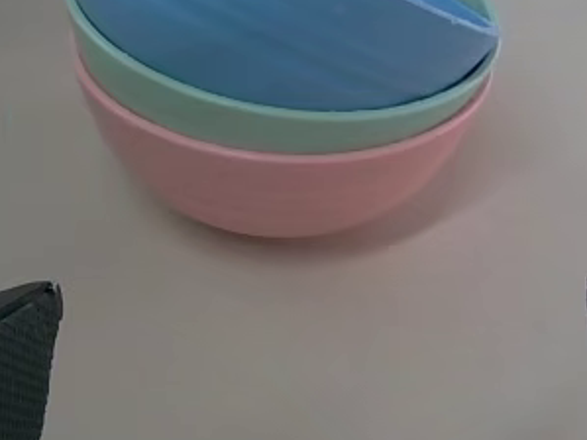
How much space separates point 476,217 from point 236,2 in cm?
12.6

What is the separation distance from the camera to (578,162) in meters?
0.301

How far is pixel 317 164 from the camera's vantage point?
8.39 inches

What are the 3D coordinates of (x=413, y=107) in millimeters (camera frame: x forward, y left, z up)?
(213, -32, 31)

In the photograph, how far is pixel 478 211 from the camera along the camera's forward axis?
27.5 cm

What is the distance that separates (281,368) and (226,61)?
0.283 feet

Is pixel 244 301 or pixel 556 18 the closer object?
pixel 244 301

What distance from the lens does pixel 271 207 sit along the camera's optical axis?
8.96 inches

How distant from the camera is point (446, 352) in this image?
22.8cm

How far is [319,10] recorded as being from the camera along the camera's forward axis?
188mm

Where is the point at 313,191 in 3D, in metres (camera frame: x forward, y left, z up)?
(0.222, -0.005, 0.008)

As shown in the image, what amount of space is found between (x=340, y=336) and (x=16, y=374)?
0.500ft

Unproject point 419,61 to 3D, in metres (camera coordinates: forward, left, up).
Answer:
(0.206, -0.033, 0.042)

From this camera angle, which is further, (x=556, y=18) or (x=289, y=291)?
(x=556, y=18)

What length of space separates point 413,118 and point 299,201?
40mm

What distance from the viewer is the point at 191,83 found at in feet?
0.669

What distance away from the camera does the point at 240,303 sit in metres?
0.236

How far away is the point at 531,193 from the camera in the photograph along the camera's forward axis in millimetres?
284

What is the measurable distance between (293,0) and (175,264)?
3.81 inches
